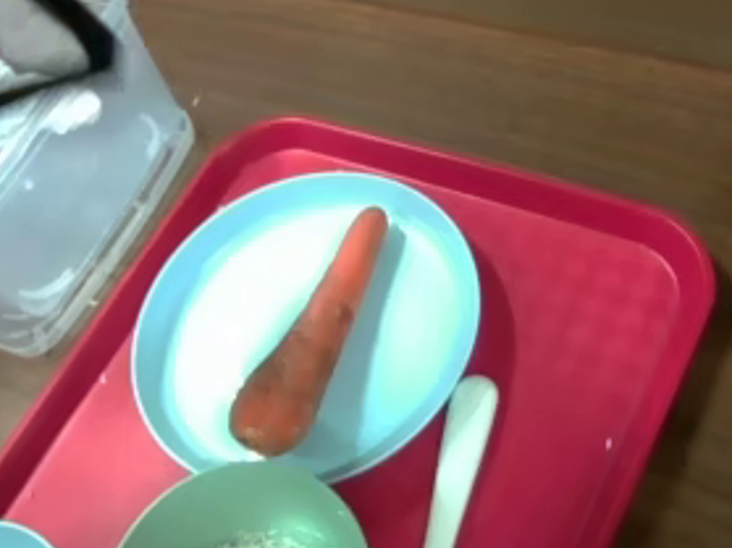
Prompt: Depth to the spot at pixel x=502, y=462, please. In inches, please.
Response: 15.0 inches

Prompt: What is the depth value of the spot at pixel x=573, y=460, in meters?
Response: 0.374 meters

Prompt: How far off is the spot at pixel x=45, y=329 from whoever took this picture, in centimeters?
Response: 50.1 centimeters

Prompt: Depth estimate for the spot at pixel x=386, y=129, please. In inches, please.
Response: 20.5 inches

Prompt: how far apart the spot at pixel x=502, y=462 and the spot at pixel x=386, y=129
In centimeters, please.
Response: 22.6 centimeters

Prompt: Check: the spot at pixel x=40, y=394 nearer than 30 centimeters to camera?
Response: no

